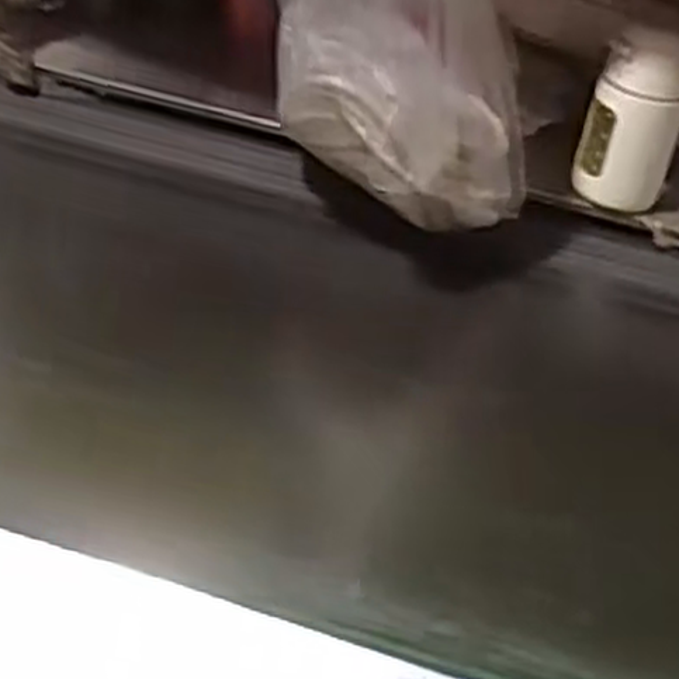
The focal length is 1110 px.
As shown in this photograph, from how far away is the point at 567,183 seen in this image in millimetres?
951

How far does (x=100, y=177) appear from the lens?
0.965 m

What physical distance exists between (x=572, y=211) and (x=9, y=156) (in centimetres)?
48.9

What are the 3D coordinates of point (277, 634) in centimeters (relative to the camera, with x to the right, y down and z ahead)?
(-3.1, 15.2, 58.2)

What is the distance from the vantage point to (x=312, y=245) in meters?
0.914

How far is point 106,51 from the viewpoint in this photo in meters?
1.023

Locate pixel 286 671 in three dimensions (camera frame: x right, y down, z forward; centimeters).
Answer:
(-2.6, 16.7, 57.0)

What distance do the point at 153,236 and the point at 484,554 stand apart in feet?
1.298

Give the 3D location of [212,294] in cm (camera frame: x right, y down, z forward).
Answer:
(-9.7, -3.6, 87.5)

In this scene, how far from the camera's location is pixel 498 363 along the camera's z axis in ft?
2.637

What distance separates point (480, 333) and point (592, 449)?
0.132 metres

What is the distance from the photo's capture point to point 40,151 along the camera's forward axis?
979 millimetres

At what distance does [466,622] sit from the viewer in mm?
628

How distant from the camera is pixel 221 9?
1104mm

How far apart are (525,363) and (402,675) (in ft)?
0.986

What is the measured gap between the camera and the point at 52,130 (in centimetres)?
101.3

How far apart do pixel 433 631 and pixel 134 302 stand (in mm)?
386

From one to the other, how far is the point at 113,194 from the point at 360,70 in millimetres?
287
